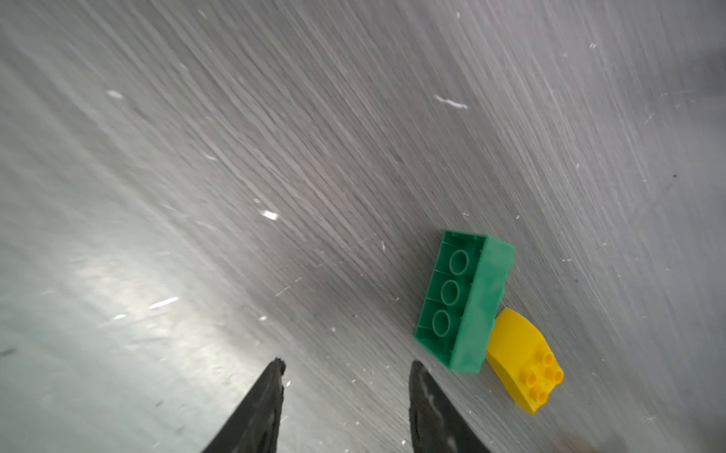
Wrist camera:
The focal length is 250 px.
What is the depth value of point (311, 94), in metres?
0.120 metres.
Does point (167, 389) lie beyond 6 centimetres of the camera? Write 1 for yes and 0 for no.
1
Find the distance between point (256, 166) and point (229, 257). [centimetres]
4.0 centimetres.
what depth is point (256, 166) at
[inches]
4.5 inches.
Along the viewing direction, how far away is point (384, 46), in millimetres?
129 millimetres.
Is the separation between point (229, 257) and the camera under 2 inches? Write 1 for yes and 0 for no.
0
